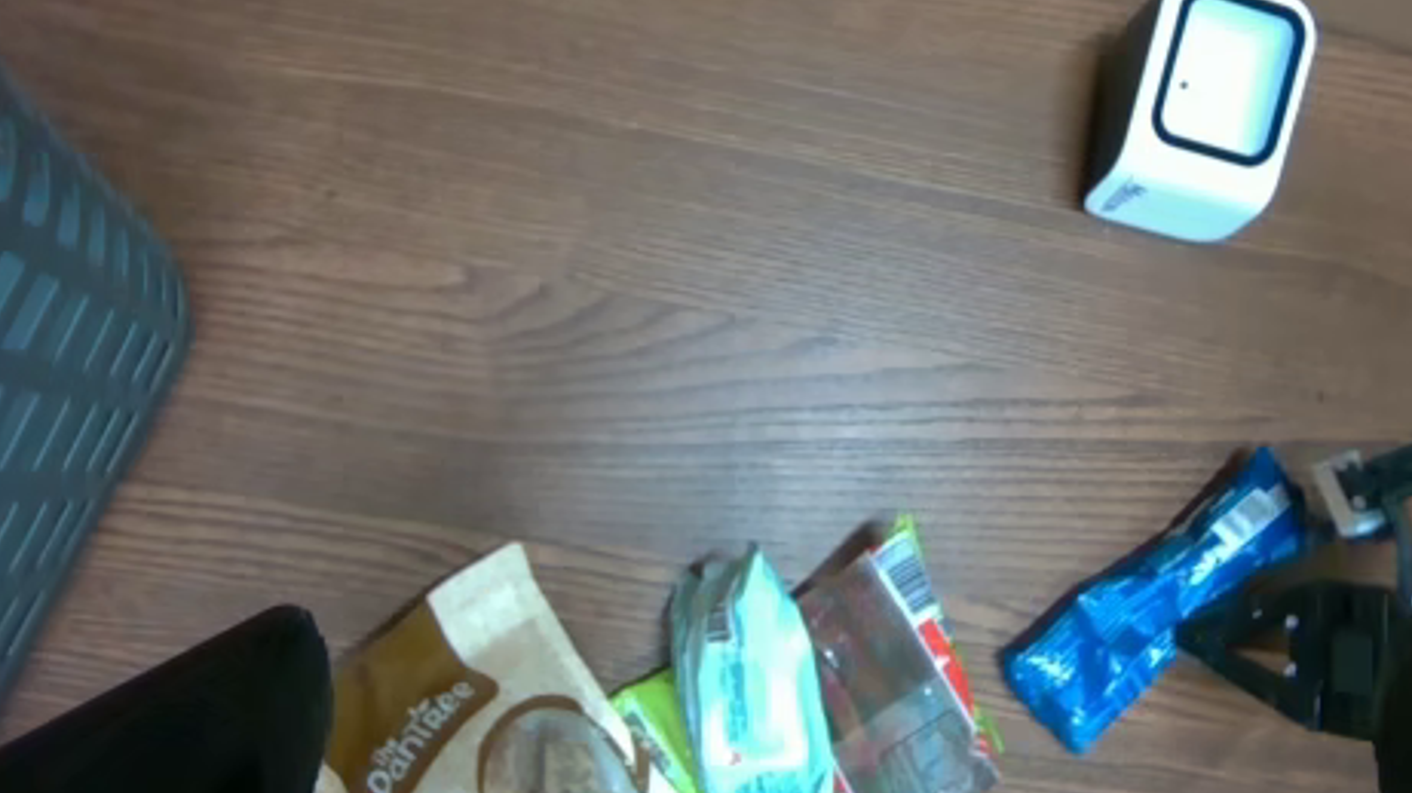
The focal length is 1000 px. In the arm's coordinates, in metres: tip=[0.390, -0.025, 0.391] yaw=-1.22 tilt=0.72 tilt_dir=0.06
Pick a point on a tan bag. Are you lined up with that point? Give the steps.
Tan bag: at (482, 754)
Going straight down, the gripper lands at: (627, 570)
Error right in the image ≈ -0.057 m
Error up in the image ≈ -0.073 m
Image right, in the arm's axes = (cos(yaw), sin(yaw)) = (cos(-1.22), sin(-1.22)) = (0.344, -0.939)
Image up, in the arm's axes = (-sin(yaw), cos(yaw)) = (0.939, 0.344)
Move = error right * image right + error up * image up = -0.057 * (0.344, -0.939) + (-0.073) * (0.939, 0.344) = (-0.088, 0.028) m
New position = tip + move = (0.390, -0.025) + (-0.088, 0.028) = (0.302, 0.003) m
Distance to move = sqrt((-0.088)^2 + 0.028^2) = 0.092 m
Lined up (within 0.02 m)? 0.092 >= 0.02, so no
